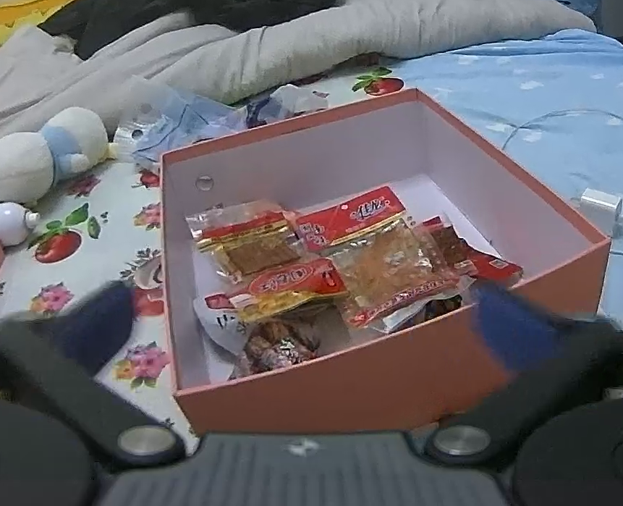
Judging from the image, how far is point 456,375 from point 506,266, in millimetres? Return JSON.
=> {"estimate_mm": 173}
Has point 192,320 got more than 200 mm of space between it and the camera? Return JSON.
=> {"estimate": true}
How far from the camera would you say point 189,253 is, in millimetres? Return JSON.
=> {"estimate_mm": 567}
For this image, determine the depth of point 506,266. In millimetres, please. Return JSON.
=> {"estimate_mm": 480}
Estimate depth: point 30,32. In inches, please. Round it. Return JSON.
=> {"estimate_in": 46}
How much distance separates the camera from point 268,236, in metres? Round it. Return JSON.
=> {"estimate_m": 0.51}
